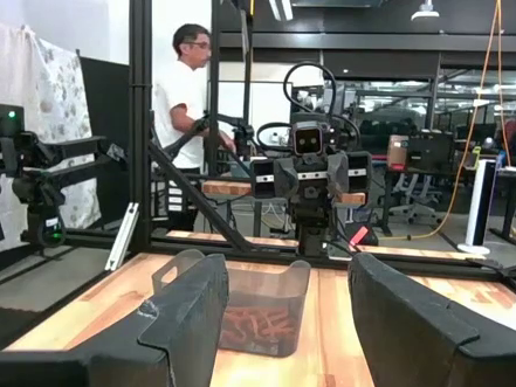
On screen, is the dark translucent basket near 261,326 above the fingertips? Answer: No.
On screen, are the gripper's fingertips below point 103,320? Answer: No.
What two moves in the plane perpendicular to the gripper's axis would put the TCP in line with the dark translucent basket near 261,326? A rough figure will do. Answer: Go 1 centimeter to the left and 23 centimeters down.
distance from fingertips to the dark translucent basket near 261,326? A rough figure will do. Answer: Distance is 36 centimeters.
